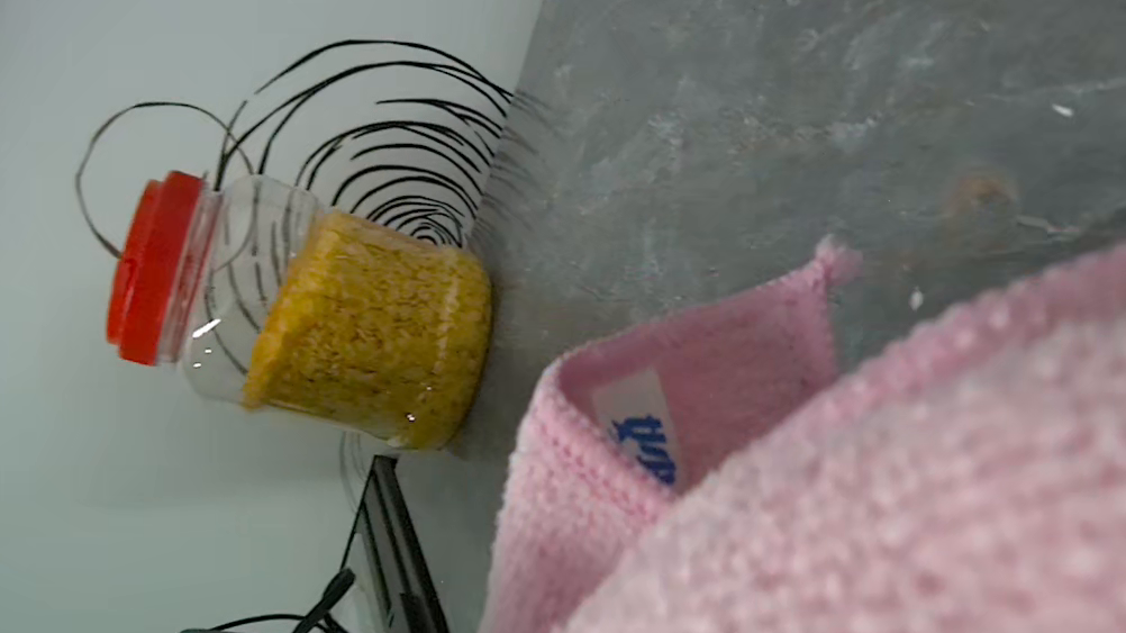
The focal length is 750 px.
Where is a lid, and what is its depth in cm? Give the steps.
Location: (170, 199)
Edge pixels: (124, 358), (176, 171)
Size in the image = √((176 − 124)² + (358 − 171)²) = 194 px
Real size ≈ 10.3 cm
Depth = focal length × real size ÷ size in the image = 750 × 10.3 ÷ 194 = 39.8 cm
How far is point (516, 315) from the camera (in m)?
0.470
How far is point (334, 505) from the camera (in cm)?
69.3
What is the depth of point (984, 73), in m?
0.198
